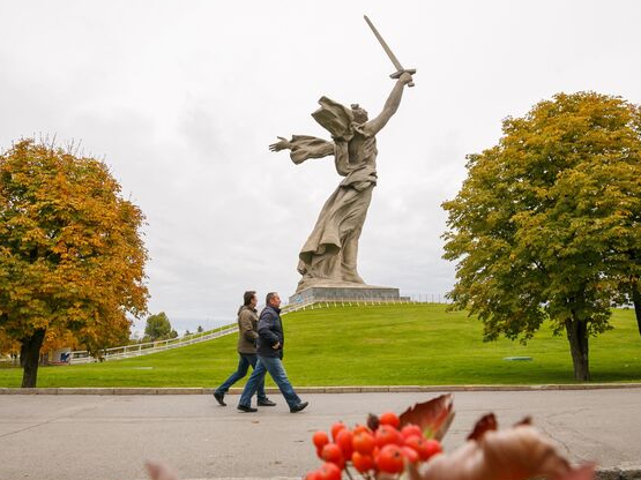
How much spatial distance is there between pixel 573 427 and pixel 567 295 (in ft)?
29.2

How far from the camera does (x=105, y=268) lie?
52.6 ft

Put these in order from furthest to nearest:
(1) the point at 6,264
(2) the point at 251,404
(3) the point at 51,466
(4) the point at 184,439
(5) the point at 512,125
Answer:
(5) the point at 512,125, (1) the point at 6,264, (2) the point at 251,404, (4) the point at 184,439, (3) the point at 51,466

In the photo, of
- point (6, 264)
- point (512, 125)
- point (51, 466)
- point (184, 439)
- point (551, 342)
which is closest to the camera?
point (51, 466)

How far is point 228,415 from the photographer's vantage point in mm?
10214

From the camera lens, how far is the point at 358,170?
5034cm

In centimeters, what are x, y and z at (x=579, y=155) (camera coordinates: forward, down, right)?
(1745, -268, 816)

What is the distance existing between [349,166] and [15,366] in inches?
1412

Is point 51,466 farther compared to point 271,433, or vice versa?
point 271,433

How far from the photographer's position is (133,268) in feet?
56.2

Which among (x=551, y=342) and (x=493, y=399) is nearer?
(x=493, y=399)

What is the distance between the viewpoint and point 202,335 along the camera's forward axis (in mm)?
43880

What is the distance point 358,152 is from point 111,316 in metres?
36.7

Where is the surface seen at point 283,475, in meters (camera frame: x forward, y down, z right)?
(5.53, 2.39, -0.38)

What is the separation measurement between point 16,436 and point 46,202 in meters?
9.65

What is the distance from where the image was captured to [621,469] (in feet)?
16.6

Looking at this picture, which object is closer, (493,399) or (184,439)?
(184,439)

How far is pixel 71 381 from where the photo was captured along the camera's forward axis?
18704 millimetres

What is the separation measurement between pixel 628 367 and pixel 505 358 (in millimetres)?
4589

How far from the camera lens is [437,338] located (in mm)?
31634

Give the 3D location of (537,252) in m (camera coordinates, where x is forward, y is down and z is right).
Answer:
(16.35, 0.36, 6.43)

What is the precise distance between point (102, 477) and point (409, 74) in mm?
43068

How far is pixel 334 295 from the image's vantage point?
50.3 meters
